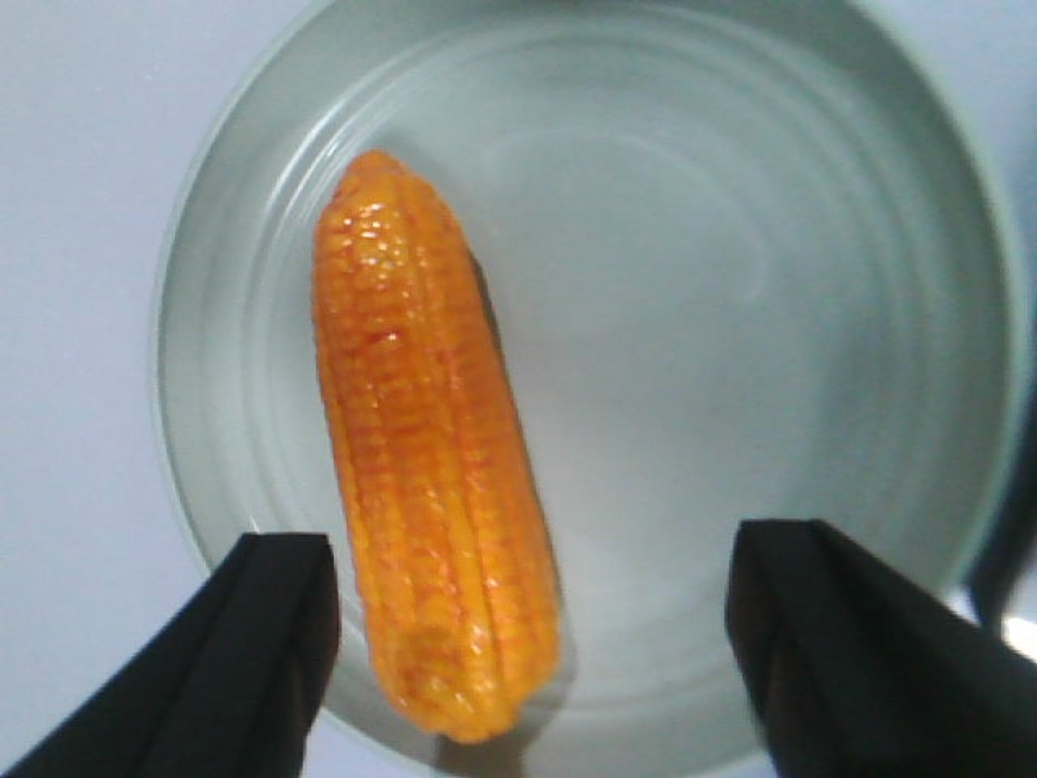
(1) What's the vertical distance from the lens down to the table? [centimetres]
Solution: The camera is 19.8 centimetres above the table.
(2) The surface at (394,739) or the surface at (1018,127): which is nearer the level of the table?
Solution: Of the surface at (394,739) and the surface at (1018,127), the surface at (1018,127) is lower.
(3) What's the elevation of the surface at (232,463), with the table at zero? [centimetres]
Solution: Relative to the table, the height of the surface at (232,463) is 1.8 centimetres.
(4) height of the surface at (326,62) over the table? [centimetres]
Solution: Measured up from the table, the surface at (326,62) is at 2.2 centimetres.
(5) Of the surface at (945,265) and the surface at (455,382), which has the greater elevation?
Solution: The one that's higher is the surface at (455,382).
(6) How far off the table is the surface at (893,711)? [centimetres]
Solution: The surface at (893,711) is 11.5 centimetres above the table.
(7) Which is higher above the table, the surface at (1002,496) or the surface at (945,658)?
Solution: Of the surface at (1002,496) and the surface at (945,658), the surface at (945,658) is higher.
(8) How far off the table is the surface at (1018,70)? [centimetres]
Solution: Measured up from the table, the surface at (1018,70) is at 0.0 centimetres.
